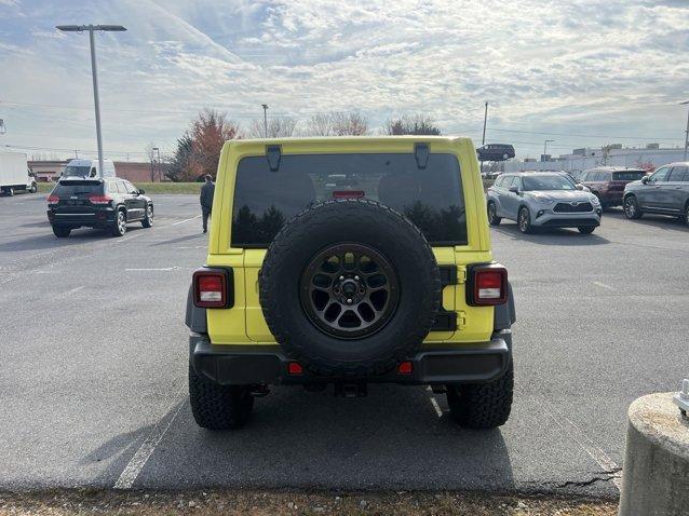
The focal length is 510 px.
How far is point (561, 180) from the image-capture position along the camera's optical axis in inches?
582

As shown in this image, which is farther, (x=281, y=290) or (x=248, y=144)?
(x=248, y=144)

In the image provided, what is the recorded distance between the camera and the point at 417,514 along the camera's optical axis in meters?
2.64

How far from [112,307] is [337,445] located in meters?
4.87

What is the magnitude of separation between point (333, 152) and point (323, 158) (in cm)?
7

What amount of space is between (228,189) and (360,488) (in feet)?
6.16

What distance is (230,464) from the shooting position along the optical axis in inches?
122

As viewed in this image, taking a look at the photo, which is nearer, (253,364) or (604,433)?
(253,364)

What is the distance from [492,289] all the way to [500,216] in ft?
46.6

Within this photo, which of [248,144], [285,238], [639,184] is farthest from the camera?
[639,184]

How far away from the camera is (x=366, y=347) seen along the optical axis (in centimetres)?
265

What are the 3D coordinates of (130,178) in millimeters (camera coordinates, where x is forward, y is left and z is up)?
(73373, 30620, 11339)

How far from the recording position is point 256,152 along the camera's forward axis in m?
3.09

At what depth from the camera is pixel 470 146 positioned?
10.2 feet

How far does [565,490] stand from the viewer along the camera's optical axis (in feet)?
9.31

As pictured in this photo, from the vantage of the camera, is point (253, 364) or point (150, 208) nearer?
point (253, 364)

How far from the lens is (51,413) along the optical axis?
12.6 ft

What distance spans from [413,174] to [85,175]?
31.3m

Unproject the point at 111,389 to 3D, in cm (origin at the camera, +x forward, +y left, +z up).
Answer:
(428, 194, -109)

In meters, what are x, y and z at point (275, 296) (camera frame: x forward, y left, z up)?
(2.62, 0.35, -0.20)

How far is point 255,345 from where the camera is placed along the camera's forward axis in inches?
118

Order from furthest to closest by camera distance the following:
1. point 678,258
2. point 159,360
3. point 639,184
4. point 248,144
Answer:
point 639,184 > point 678,258 > point 159,360 > point 248,144

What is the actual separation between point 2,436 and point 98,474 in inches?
39.2
